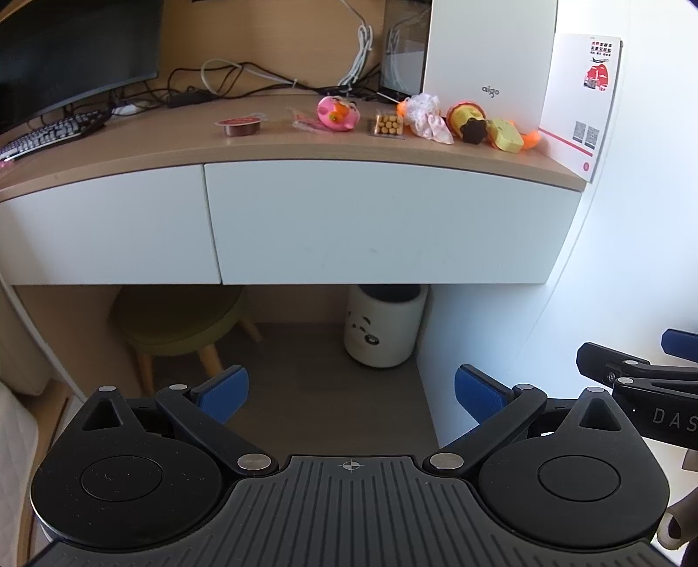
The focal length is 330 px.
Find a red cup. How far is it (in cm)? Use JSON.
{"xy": [238, 125], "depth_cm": 30.3}
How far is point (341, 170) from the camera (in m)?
0.312
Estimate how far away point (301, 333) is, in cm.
114.5
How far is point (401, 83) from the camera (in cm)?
49.0
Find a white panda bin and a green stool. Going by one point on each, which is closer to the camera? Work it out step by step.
White panda bin: at (383, 324), depth ≈ 92.3 cm
Green stool: at (179, 318), depth ≈ 72.6 cm
Compare the depths: 72.6 < 92.3
Closer to the camera: green stool
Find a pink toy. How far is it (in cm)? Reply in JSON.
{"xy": [338, 114], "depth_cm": 31.4}
